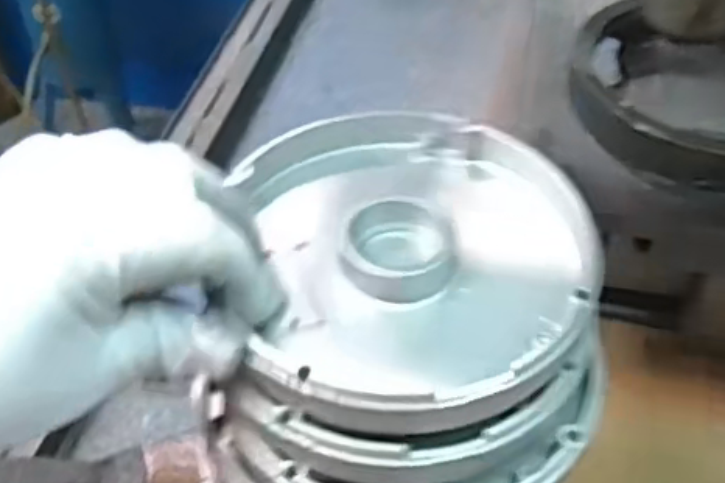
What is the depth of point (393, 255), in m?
0.315
